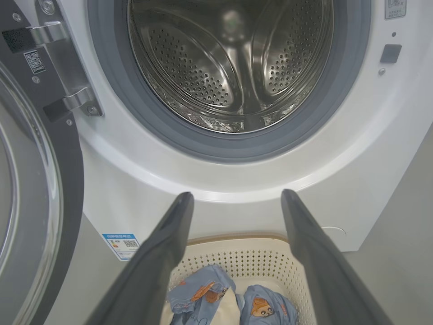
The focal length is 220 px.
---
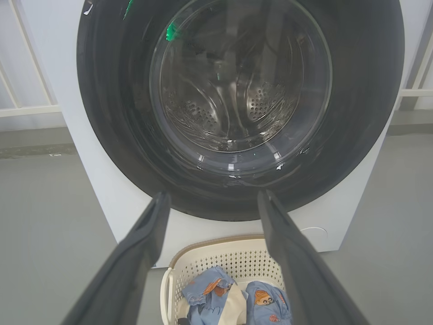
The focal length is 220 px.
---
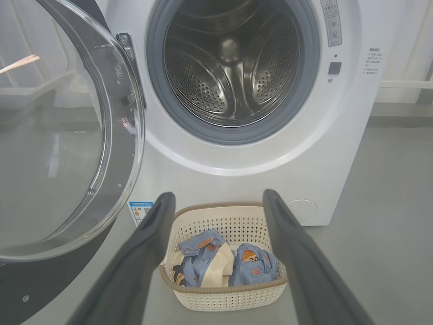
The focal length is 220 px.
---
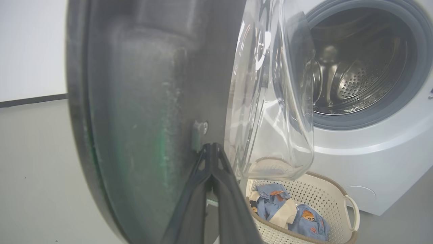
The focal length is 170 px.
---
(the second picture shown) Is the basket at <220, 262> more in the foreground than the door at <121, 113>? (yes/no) No.
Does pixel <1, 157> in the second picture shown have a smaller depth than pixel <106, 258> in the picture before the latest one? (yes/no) No.
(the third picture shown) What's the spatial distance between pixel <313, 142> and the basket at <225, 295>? 368 mm.
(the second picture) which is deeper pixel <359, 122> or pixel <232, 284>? Pixel <232, 284>.
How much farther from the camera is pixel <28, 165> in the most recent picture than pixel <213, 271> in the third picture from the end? 154 mm.
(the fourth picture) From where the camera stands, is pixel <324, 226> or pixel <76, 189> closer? Pixel <324, 226>.
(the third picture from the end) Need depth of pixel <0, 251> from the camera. 691 mm.
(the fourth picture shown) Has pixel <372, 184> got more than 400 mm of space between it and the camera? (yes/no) Yes.
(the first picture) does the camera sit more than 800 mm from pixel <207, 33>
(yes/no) No.
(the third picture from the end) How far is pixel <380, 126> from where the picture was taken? 357 mm.
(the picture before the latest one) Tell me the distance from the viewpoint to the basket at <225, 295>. 422 mm.
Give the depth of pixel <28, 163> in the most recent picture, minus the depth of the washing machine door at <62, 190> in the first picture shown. 431 mm.
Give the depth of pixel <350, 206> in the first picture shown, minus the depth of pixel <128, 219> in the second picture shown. -96 mm.
